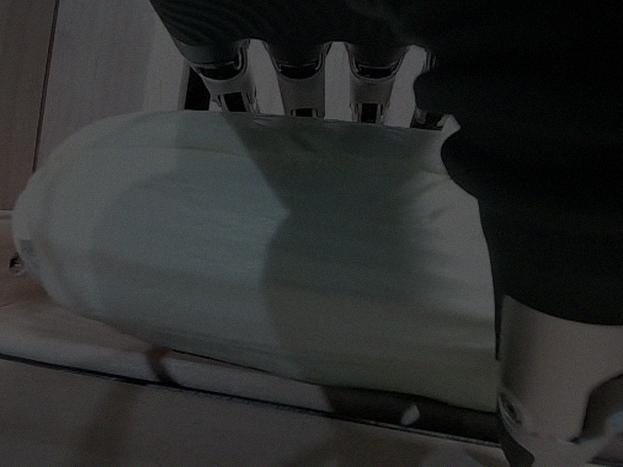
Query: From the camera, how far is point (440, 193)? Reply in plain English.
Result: Point (440, 193) has a depth from the camera of 91 millimetres.
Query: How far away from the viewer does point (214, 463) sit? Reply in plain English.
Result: Point (214, 463) is at a depth of 78 millimetres.
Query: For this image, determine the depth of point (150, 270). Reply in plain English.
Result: Along the camera's viewing axis, point (150, 270) is 101 millimetres out.
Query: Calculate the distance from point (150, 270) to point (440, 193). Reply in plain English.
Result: The straight-line distance between point (150, 270) and point (440, 193) is 75 millimetres.
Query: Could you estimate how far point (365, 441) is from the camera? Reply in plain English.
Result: The camera sees point (365, 441) at a depth of 87 millimetres.
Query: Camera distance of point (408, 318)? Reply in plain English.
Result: The distance between the camera and point (408, 318) comes out to 88 millimetres.
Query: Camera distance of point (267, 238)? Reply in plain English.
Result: From where the picture was taken, point (267, 238) is about 95 millimetres away.
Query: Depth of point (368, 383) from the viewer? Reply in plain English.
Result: From the viewpoint of this photo, point (368, 383) is 97 millimetres away.
